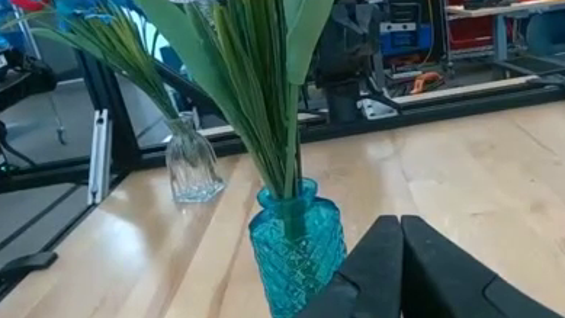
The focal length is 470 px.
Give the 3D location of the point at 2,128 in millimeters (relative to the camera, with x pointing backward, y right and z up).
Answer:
(-843, -450, 50)

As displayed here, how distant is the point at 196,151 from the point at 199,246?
0.141 meters

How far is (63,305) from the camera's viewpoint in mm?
470

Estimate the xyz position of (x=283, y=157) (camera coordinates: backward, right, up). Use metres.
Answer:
(-0.258, 0.002, 0.001)

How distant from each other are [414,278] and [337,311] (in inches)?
0.98

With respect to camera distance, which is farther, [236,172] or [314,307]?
[236,172]

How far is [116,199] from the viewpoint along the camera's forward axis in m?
0.698

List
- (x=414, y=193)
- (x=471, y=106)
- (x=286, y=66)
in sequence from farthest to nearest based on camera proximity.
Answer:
1. (x=471, y=106)
2. (x=414, y=193)
3. (x=286, y=66)

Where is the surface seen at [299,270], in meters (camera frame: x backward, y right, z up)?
(-0.268, 0.011, -0.063)

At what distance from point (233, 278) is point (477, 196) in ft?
0.854

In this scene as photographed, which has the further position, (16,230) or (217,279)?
(16,230)

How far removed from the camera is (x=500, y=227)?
0.413 meters

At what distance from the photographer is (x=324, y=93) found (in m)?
0.748

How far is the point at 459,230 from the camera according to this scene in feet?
1.392

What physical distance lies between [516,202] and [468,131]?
0.742 feet

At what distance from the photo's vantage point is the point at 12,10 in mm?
550

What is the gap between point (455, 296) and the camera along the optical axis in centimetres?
6.5

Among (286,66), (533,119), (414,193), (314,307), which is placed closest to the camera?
(314,307)

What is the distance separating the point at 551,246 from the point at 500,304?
368mm

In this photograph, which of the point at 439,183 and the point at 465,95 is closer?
the point at 439,183

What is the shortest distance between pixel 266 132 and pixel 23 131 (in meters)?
4.360

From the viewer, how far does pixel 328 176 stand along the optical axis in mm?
611

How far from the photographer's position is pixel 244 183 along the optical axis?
653mm
